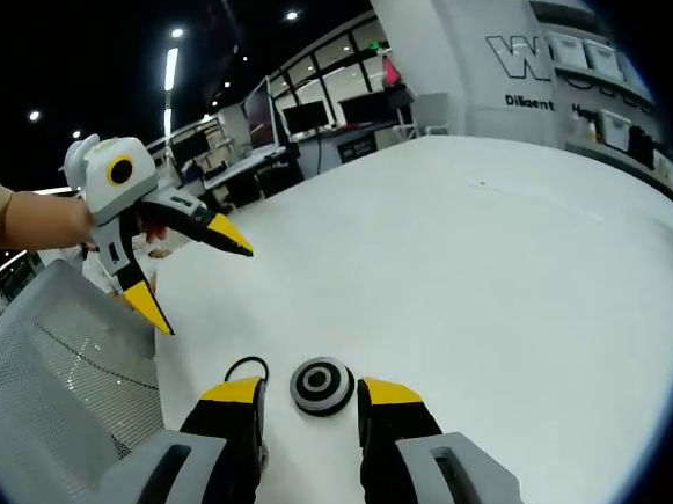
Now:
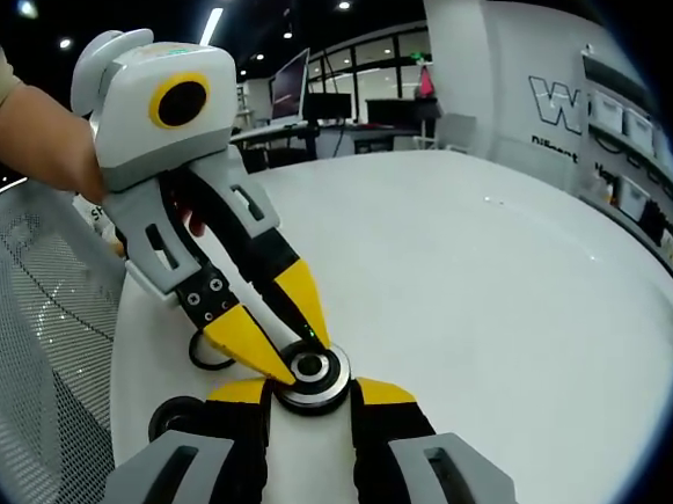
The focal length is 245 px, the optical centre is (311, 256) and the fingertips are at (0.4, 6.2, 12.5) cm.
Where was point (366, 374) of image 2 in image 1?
[373, 375]
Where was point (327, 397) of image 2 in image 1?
[334, 401]
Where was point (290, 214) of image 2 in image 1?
[286, 242]
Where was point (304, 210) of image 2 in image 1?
[298, 234]
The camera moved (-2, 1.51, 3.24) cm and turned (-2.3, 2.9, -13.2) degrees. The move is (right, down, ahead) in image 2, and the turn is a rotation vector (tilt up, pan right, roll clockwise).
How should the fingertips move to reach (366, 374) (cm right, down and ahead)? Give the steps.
In image 1: (373, 375)
Lens distortion: too large to triangulate
Estimated depth ≈ 13.1 cm
Right of the camera ≈ 3.3 cm
Down from the camera ≈ 7.0 cm
From the fingertips = (right, down, depth) - fingertips = (3.3, 7.0, 13.1) - (0.4, 6.2, 12.5) = (2.9, 0.8, 0.6) cm
Would closing now pinch that exact spot? maybe
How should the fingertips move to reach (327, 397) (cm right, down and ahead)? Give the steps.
In image 1: (334, 401)
Lens distortion: too large to triangulate
Estimated depth ≈ 10.6 cm
Right of the camera ≈ 0.8 cm
Down from the camera ≈ 6.9 cm
From the fingertips = (right, down, depth) - fingertips = (0.8, 6.9, 10.6) - (0.4, 6.2, 12.5) = (0.4, 0.7, -1.9) cm
Would closing now pinch that exact spot? yes
